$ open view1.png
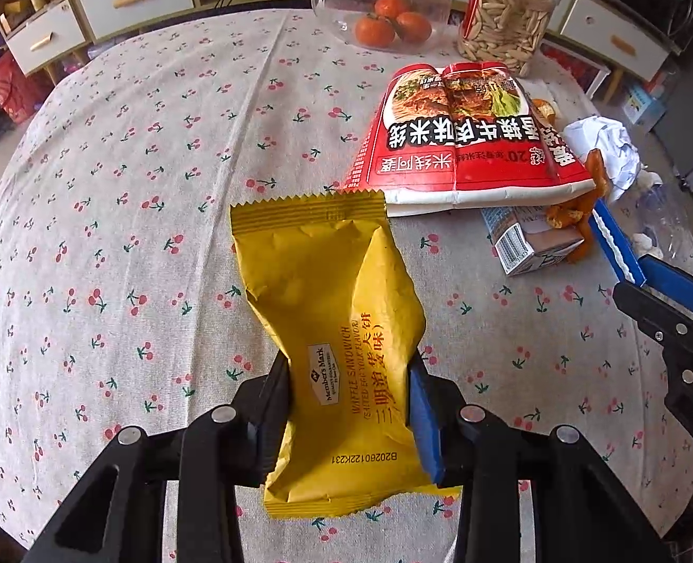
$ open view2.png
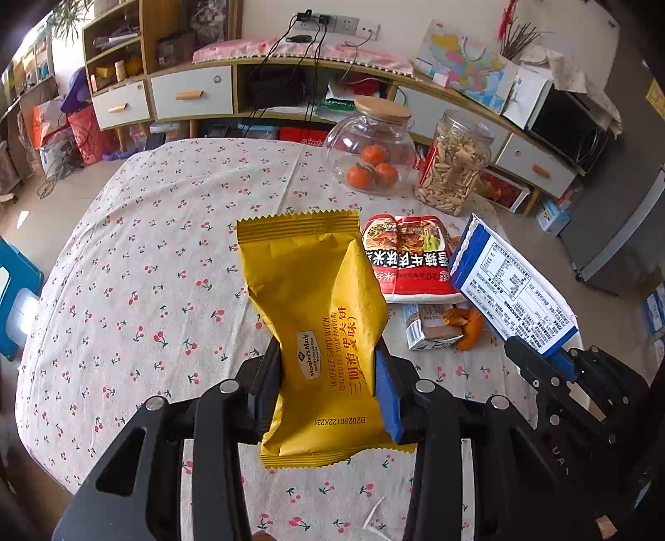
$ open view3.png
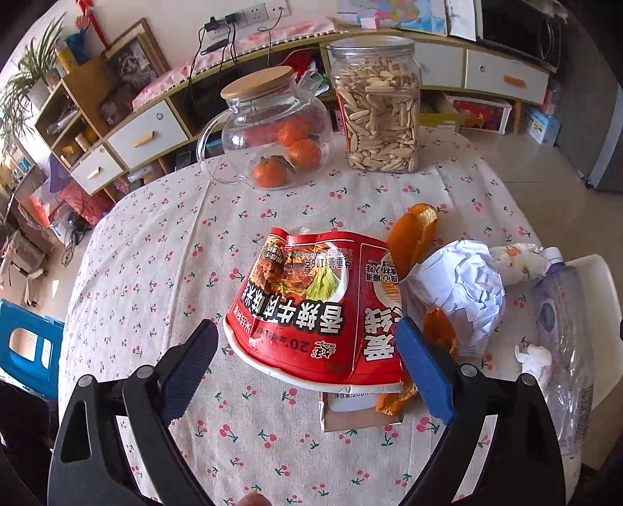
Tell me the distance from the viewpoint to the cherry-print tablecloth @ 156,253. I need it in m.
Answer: about 0.274 m
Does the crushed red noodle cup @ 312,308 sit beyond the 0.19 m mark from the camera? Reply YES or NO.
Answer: NO
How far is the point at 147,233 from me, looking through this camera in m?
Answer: about 0.296 m
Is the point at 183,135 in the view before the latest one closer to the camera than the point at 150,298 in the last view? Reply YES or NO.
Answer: NO
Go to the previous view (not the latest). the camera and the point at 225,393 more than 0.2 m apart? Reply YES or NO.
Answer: NO
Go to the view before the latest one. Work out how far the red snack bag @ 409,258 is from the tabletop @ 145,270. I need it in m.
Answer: about 0.290 m
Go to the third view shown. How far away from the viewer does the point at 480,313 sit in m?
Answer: about 0.099 m
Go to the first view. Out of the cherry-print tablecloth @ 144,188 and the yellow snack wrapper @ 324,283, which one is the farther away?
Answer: the cherry-print tablecloth
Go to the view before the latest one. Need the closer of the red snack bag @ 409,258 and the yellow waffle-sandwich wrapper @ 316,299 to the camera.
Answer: the yellow waffle-sandwich wrapper
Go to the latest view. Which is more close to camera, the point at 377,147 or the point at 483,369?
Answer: the point at 483,369
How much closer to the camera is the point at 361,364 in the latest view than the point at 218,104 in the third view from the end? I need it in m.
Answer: 0.117 m
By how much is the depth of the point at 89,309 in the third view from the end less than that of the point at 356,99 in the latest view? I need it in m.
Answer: 0.027 m
